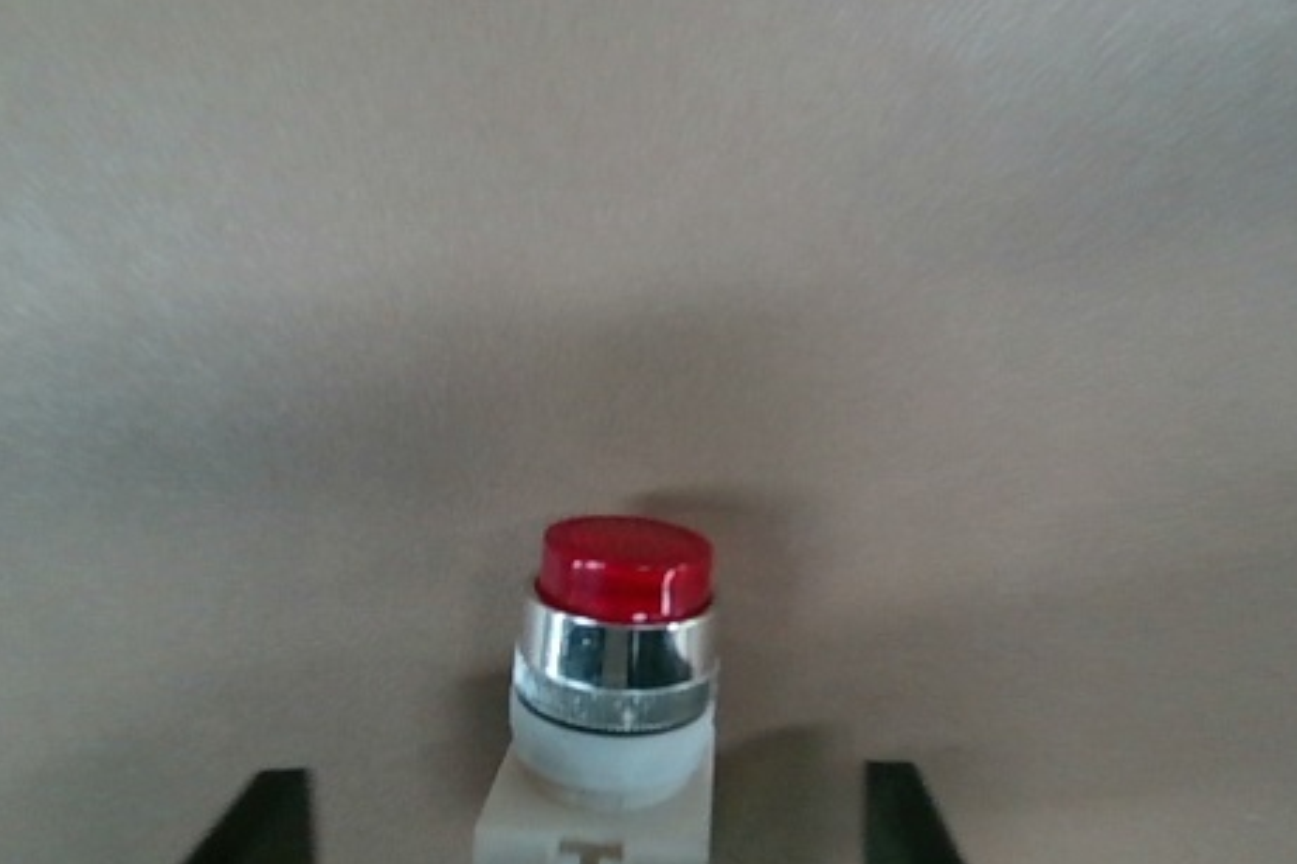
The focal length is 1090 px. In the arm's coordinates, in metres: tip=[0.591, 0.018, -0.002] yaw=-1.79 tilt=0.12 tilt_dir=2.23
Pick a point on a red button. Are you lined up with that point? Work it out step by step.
Red button: pixel (606, 792)
Where the gripper would land: (593, 804)
Gap right in the image ~ 0.005 m
Gap up in the image ~ 0.014 m
Image right, in the arm's axes = (cos(yaw), sin(yaw)) = (cos(-1.79), sin(-1.79)) = (-0.217, -0.976)
Image up, in the arm's axes = (-sin(yaw), cos(yaw)) = (0.976, -0.217)
Move = gap right * image right + gap up * image up = 0.005 * (-0.217, -0.976) + 0.014 * (0.976, -0.217) = (0.013, -0.008) m
Goal = tip + move = (0.591, 0.018) + (0.013, -0.008) = (0.604, 0.010) m
Distance to move = sqrt(0.013**2 + (-0.008)**2) = 0.015 m
Lined up (within 0.02 m)? 0.015 < 0.02, so yes
